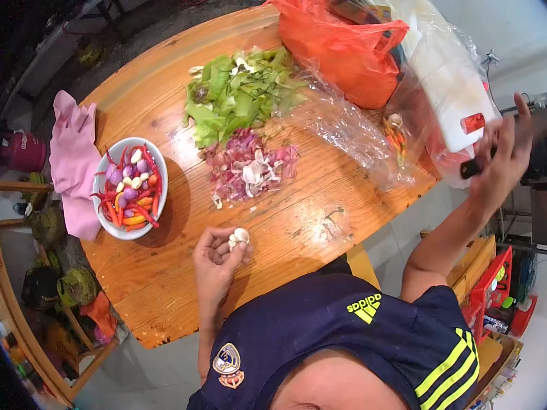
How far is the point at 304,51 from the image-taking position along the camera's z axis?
294 mm

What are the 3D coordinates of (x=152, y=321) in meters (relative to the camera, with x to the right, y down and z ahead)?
(-0.242, 0.225, 0.316)

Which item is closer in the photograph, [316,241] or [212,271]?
[212,271]

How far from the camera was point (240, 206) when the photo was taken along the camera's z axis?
1.114 feet

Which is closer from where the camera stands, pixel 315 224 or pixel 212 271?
pixel 212 271

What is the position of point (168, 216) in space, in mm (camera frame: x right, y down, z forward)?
(-179, 19, 326)

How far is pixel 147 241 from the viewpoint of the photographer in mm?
320

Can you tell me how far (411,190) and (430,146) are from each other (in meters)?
0.108

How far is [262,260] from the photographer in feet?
1.128

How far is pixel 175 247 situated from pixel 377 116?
0.459 meters

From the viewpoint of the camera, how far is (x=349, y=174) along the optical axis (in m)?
0.361

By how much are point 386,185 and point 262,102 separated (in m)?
0.274

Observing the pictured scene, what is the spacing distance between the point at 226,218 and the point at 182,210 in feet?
0.253

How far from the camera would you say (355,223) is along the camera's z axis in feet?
1.181

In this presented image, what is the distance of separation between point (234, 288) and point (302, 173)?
22.8 centimetres

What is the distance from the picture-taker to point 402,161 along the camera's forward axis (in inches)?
14.09

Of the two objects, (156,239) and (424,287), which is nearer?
(424,287)

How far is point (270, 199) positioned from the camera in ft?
1.140

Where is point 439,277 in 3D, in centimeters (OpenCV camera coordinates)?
(27.6, 12.4, 25.6)

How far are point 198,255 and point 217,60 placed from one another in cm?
32.4

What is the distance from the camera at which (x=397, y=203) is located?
0.370 m
